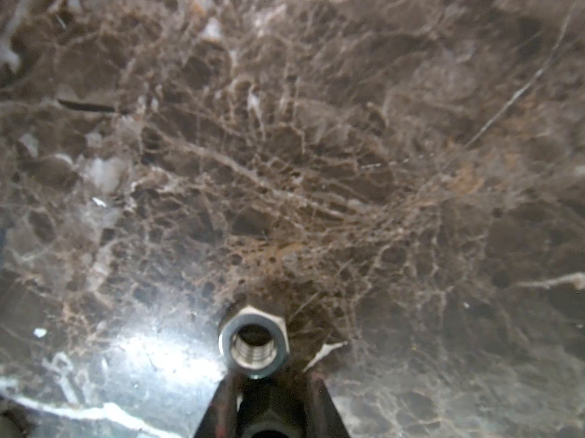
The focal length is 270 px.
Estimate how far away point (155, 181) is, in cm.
8.6
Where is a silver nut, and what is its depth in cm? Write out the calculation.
Position in the image: (254, 348)
Edges: (246, 303), (259, 378)
Span in the image = √((259 − 246)² + (378 − 303)²) = 76 px
Real span ≈ 2.4 cm
Depth = focal length × real span / span in the image = 270 × 2.4 / 76 = 8.5 cm
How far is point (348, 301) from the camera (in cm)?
9.1
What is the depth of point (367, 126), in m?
0.080
